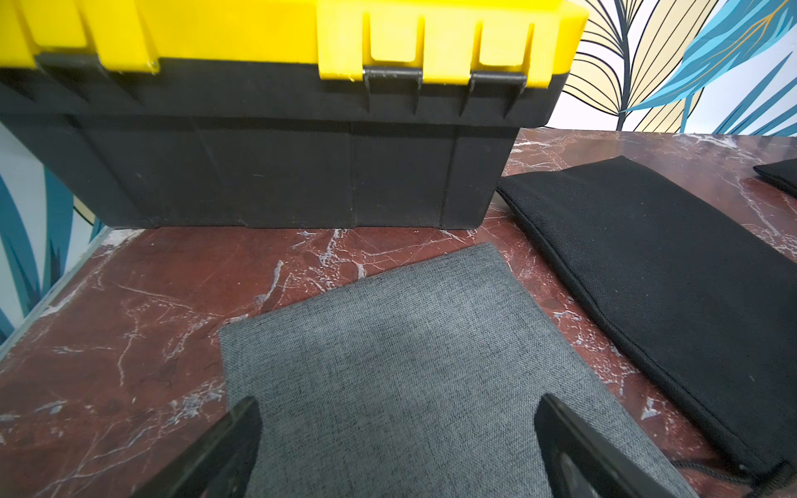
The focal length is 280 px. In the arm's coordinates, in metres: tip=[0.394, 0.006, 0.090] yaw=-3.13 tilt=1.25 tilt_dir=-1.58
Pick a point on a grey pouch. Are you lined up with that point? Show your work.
Grey pouch: pixel (388, 336)
Going straight down, the gripper lands at: (387, 455)
Offset right in the picture ≈ -0.001 m
Offset up in the picture ≈ 0.061 m
Picture right, in the arm's axes = (cos(yaw), sin(yaw)) = (cos(-3.13), sin(-3.13)) = (-1.000, -0.012)
Picture up, in the arm's axes = (-sin(yaw), cos(yaw)) = (0.012, -1.000)
Move = offset right · picture right + offset up · picture up = -0.001 · (-1.000, -0.012) + 0.061 · (0.012, -1.000) = (0.002, -0.061) m
Goal = tip + move = (0.394, 0.006) + (0.002, -0.061) = (0.396, -0.055) m
Distance to move = √(0.002² + (-0.061)²) = 0.061 m
Lined up (within 0.02 m)? 0.061 ≥ 0.02, so no
